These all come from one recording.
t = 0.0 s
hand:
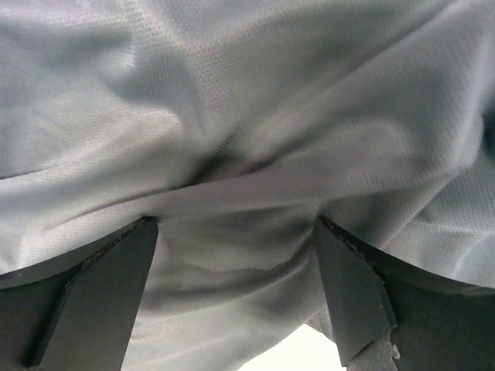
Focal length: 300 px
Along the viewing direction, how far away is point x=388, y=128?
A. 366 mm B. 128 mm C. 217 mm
B
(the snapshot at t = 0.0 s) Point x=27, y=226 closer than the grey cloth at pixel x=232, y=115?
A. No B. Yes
A
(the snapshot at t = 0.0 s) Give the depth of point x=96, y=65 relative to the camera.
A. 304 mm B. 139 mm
B
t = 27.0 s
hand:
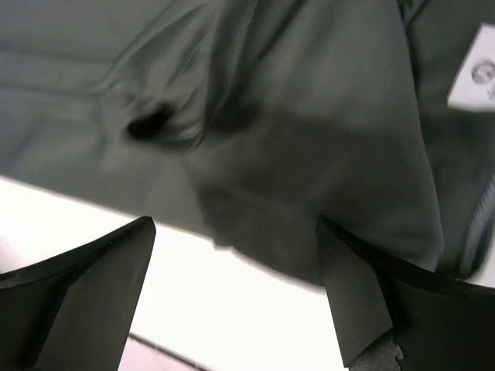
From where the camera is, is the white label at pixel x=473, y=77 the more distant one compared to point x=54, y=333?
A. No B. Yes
B
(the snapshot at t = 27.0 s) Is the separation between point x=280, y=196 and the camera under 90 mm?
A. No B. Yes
A
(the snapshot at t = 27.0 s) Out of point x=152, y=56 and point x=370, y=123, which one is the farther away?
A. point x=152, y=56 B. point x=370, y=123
A
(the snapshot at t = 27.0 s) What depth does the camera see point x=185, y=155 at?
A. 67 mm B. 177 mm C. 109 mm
B
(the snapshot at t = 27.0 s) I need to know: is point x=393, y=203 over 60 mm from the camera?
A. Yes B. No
A
